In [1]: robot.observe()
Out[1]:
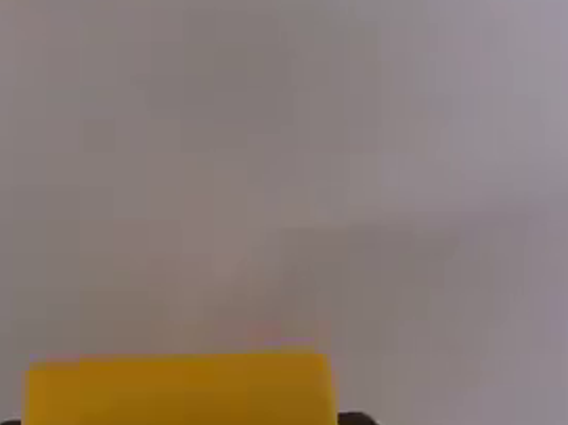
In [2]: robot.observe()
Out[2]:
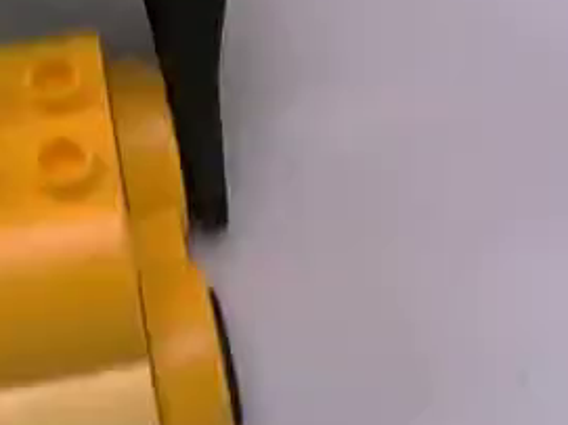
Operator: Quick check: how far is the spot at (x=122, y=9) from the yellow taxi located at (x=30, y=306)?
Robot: Straight line: 4.6 in.
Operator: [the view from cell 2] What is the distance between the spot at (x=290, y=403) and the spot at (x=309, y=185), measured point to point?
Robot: Somewhere around 2.0 in.
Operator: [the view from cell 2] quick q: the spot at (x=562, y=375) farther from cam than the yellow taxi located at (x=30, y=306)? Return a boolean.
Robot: true
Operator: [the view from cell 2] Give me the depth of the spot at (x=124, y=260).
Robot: Roughly 4.8 in.
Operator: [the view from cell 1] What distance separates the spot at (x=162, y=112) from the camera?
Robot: 4.3 in or so.
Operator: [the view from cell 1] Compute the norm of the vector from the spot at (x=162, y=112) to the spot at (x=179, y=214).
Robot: That's roughly 0.6 in.
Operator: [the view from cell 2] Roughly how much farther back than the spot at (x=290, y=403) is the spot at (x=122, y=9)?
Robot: I'd say 2.1 in.
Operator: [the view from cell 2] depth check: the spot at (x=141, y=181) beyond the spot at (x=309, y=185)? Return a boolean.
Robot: false
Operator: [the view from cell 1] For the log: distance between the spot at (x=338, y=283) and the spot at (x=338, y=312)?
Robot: About 0.2 in, straight-line.
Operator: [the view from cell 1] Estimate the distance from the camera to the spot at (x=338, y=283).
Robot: Depth: 4.9 in.
